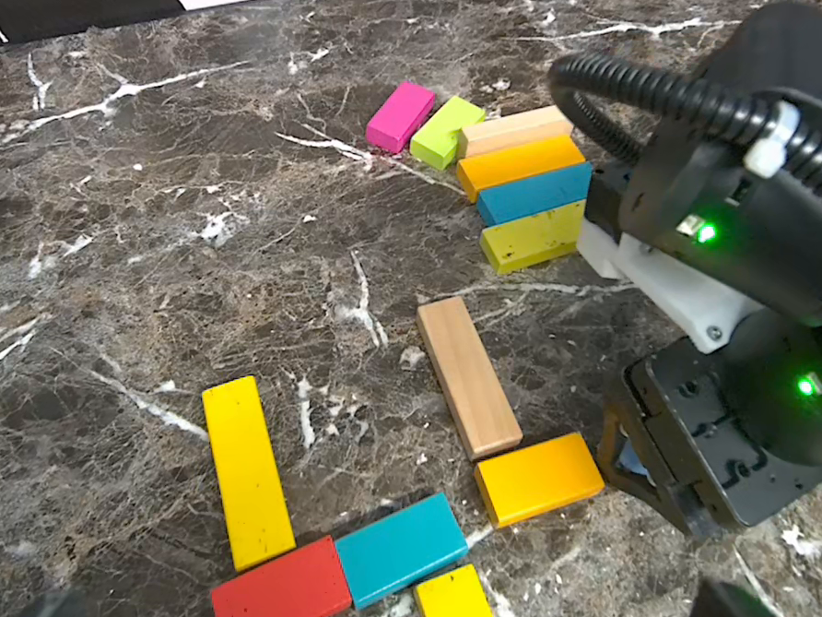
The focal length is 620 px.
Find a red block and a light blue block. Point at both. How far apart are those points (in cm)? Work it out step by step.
Red block: at (288, 593), depth: about 28.4 cm
Light blue block: at (411, 543), depth: about 29.8 cm
Gap in the image plane: about 5.9 cm
Depth gap = 29.8 - 28.4 = 1.4 cm
Total distance = sqrt(gap in the image plane^2 + depth gap^2) = sqrt(5.9^2 + 1.4^2) = 6.1 cm
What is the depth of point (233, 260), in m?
0.409
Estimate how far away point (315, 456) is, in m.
0.336
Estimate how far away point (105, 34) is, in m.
0.543
